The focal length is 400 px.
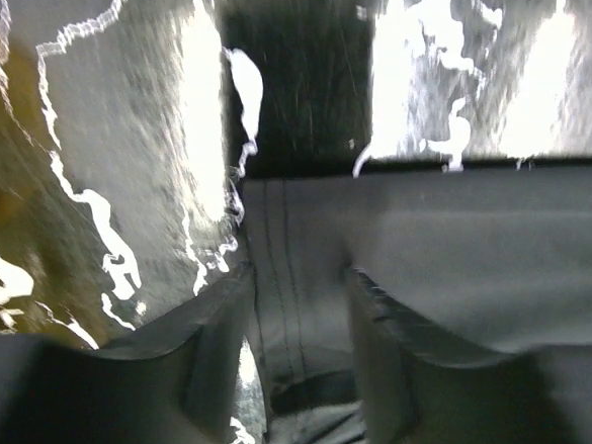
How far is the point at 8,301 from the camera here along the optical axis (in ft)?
0.569

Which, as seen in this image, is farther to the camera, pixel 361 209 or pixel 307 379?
pixel 307 379

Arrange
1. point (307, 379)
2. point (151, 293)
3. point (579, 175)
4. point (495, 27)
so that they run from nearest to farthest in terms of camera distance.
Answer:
point (495, 27) → point (579, 175) → point (151, 293) → point (307, 379)

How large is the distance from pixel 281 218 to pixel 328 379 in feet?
0.320

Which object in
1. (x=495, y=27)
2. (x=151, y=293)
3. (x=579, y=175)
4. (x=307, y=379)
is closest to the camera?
(x=495, y=27)

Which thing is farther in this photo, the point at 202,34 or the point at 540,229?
the point at 540,229

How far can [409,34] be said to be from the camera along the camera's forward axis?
0.112 m

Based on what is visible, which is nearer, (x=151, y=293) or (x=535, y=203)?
(x=535, y=203)

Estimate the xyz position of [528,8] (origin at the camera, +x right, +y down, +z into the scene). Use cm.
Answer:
(6.5, -6.0, 10.8)

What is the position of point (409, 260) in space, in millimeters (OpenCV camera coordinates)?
(44, 15, 153)

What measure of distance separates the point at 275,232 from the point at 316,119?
0.147 feet

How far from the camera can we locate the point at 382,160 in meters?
0.134

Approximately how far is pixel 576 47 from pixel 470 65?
0.031 meters

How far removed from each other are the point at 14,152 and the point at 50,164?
0.011 metres

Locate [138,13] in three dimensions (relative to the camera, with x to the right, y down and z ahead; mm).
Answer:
(-44, -58, 110)

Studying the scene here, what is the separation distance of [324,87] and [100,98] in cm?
7.0

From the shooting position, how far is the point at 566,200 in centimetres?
13.6

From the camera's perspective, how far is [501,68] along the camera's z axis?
0.383 ft

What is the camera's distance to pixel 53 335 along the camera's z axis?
7.30 inches

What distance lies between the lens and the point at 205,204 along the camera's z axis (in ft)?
0.475

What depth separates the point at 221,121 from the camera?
0.127 metres

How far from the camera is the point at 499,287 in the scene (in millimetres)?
156

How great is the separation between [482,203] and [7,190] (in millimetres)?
170
